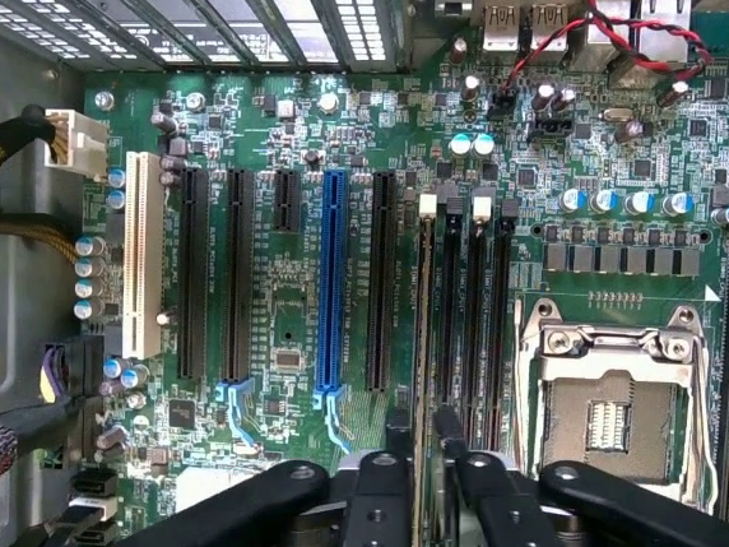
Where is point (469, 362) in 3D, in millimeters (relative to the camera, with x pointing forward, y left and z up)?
(206, -44, -37)

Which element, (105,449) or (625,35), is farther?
(105,449)

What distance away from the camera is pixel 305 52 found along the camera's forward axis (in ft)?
0.658

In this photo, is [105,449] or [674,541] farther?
[105,449]

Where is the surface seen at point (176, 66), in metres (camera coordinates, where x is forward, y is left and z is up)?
(0.218, 0.081, 0.089)

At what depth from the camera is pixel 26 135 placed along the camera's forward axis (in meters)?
0.171

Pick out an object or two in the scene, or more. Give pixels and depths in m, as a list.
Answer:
- empty processor socket (612, 394): 0.200 m
- green motherboard (278, 313): 0.218 m

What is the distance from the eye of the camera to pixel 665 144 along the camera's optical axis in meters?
0.198

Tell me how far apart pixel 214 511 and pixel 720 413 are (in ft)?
0.666

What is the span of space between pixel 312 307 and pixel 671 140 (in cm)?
16.2

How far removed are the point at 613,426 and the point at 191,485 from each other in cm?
18.0

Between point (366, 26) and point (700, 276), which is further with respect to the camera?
point (700, 276)

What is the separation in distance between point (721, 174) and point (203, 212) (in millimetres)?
214

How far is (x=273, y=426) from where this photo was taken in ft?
0.720

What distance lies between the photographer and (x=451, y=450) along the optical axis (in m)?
0.121

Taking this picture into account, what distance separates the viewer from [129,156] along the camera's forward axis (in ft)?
0.684

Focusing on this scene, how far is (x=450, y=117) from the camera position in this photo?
0.683 ft

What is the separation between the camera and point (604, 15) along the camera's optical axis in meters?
0.172
